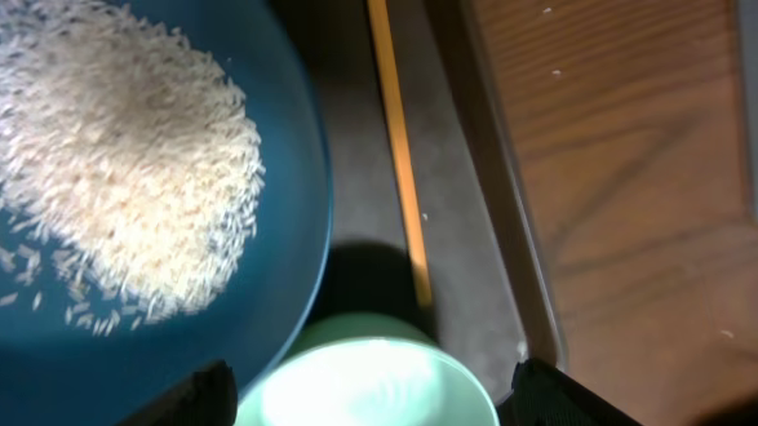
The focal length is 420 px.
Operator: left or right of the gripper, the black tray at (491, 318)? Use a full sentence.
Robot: In this image, the black tray at (491, 318) sits on the gripper's right.
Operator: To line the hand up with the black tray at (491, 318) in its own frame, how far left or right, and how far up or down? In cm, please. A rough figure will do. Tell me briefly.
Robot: Move the gripper 6 cm right and 6 cm down.
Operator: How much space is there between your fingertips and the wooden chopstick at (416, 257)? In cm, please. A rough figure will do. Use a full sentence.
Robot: Measured from the fingertips, the wooden chopstick at (416, 257) is 11 cm away.
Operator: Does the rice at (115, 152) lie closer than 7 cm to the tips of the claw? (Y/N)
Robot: N
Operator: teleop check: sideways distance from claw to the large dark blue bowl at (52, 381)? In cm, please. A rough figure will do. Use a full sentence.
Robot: Taken left-right from the claw, the large dark blue bowl at (52, 381) is located 14 cm left.
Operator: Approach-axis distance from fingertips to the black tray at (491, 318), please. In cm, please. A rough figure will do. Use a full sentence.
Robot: Only counting the approach direction, the black tray at (491, 318) is forward of the fingertip plane by 11 cm.
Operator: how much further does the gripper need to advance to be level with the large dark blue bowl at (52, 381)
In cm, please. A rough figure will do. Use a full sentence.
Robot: Looking down the gripper's axis, the fingertips are behind the large dark blue bowl at (52, 381) by 6 cm.
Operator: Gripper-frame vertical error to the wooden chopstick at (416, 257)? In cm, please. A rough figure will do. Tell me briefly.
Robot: It's 3 cm down in the gripper's frame.
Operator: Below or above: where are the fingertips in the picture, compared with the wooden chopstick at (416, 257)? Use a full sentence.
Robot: The fingertips appear below the wooden chopstick at (416, 257) in the picture.
